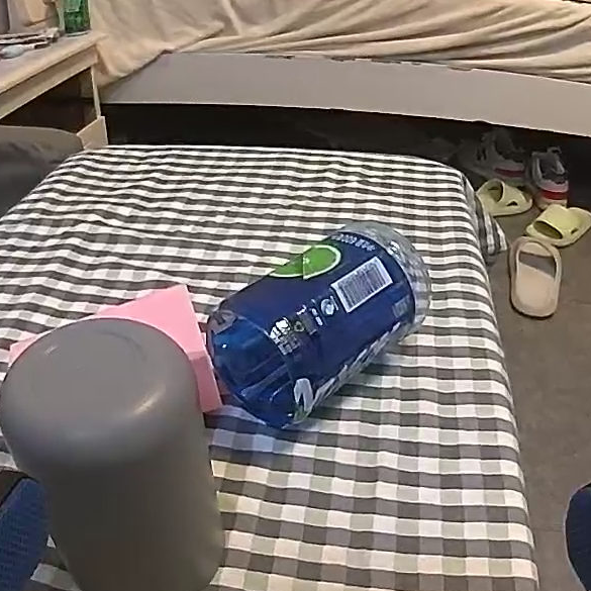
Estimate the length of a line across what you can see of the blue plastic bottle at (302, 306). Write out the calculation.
Actual span ≈ 6.5 cm
Edges: (272, 269), (357, 372)
Apparent span = √((357 − 272)² + (372 − 269)²) = 134 px
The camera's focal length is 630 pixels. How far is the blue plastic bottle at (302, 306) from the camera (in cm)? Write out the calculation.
Distance from the camera = focal length × actual span ÷ apparent span = 630 × 6.5 ÷ 134 = 30.6 cm
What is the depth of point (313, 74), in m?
1.467
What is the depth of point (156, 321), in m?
0.282
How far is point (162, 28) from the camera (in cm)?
148.5
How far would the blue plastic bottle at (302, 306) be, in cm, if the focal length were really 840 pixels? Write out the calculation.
Distance from the camera = focal length × actual span ÷ apparent span = 840 × 6.5 ÷ 134 = 40.7 cm
